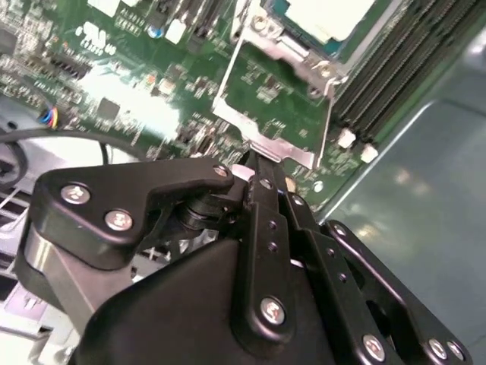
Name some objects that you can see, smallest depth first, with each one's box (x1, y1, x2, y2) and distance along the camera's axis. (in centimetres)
- black memory slot: [346, 1, 471, 128], 17.4 cm
- green circuit board: [0, 0, 361, 211], 17.7 cm
- black memory slot: [335, 0, 436, 119], 18.3 cm
- black memory slot: [367, 0, 486, 138], 19.5 cm

